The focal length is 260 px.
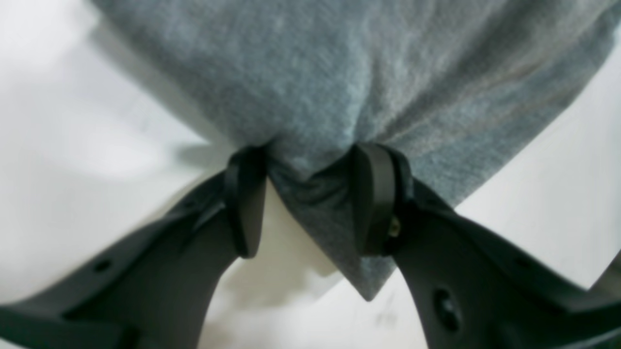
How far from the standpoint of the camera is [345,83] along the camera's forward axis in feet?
0.368

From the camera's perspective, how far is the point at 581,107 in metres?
0.139

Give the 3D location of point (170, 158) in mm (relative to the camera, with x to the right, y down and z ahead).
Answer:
(-61, -8, 111)

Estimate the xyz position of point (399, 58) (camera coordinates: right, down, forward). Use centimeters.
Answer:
(3.6, -5.0, 11.2)

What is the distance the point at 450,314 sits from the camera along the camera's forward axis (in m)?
0.068

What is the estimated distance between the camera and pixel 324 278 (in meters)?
0.133

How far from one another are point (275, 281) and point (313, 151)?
0.067 metres

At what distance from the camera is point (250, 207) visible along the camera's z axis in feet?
0.305

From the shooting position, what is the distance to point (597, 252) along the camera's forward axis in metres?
0.162

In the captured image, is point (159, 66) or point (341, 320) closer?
point (159, 66)

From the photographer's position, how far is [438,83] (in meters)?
0.118

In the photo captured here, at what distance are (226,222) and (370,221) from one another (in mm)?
46

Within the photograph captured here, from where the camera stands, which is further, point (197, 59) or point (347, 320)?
point (347, 320)

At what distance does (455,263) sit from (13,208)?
0.165 metres

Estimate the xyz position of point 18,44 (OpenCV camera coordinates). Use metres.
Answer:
(-0.113, -0.050, 0.097)

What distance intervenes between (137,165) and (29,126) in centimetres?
4.2

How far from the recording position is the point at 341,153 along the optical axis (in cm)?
11.1

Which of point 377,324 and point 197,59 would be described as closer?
point 197,59

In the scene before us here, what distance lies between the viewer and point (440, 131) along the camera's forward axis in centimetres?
12.3

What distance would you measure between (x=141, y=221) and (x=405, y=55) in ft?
0.441

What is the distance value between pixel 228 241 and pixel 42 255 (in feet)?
0.296
